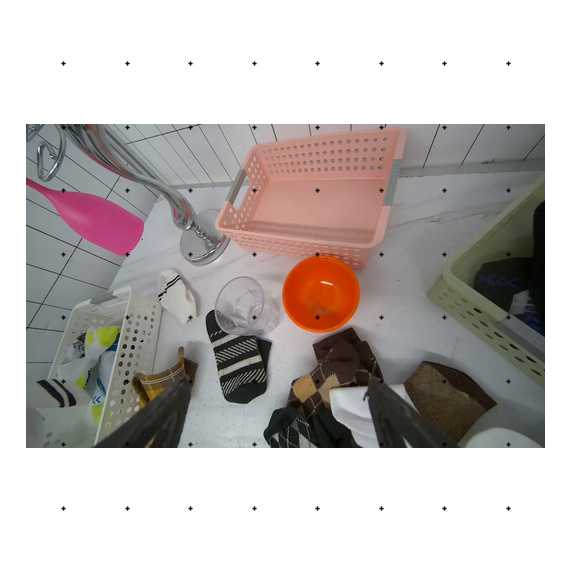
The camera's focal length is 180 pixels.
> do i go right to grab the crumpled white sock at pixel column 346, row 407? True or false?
true
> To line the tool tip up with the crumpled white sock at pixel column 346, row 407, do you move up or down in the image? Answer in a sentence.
To face the crumpled white sock at pixel column 346, row 407 head-on, the arm should shift in its camera frame down.
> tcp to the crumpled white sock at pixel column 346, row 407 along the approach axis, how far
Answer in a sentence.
The fingertips would come level with the crumpled white sock at pixel column 346, row 407 after a forward move of 7.2 cm.
